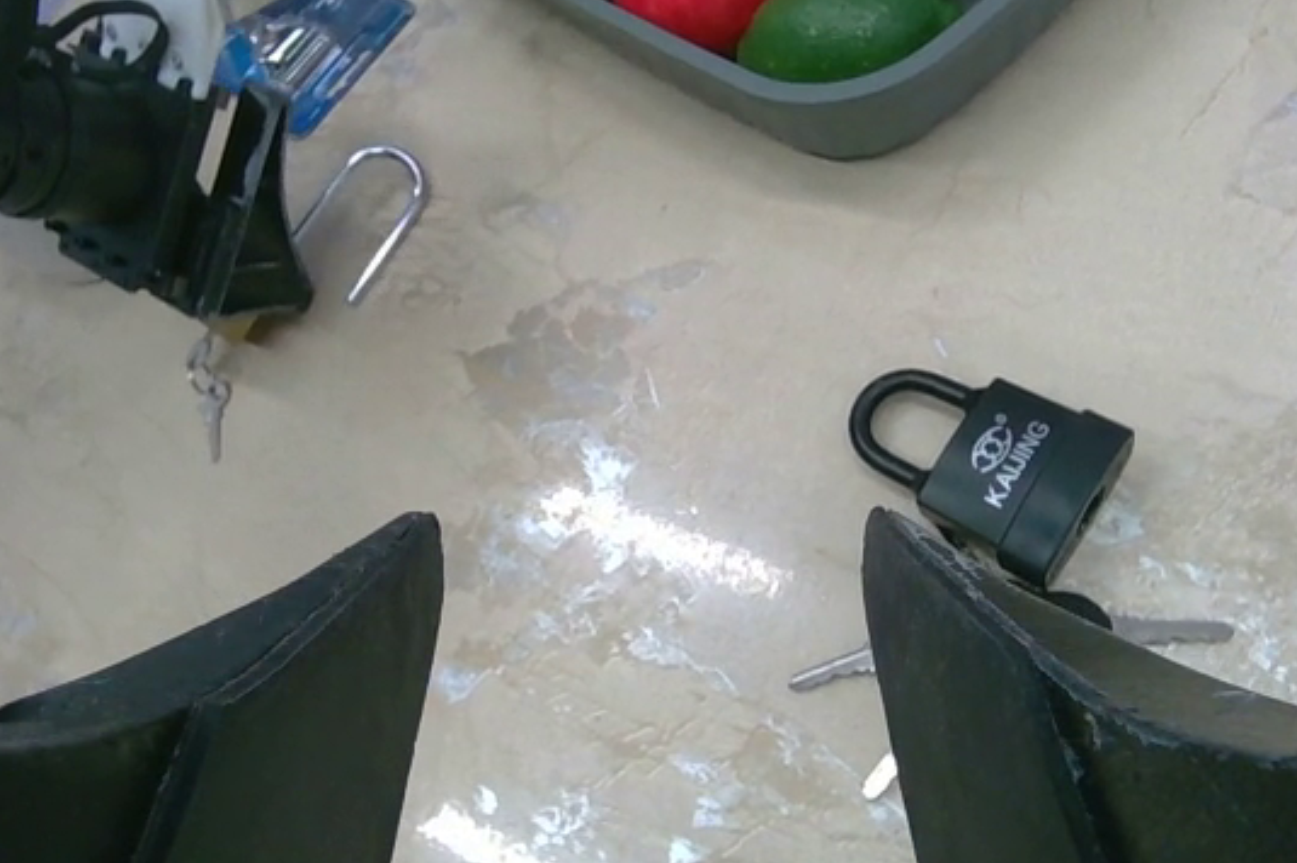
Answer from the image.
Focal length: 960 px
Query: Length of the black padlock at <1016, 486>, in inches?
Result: Approximately 3.5 in.
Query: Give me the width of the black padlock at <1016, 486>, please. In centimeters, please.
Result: It's about 5.2 cm across.
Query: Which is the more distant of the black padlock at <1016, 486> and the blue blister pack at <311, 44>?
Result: The blue blister pack.
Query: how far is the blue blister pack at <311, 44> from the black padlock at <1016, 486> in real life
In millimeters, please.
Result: Approximately 471 mm.
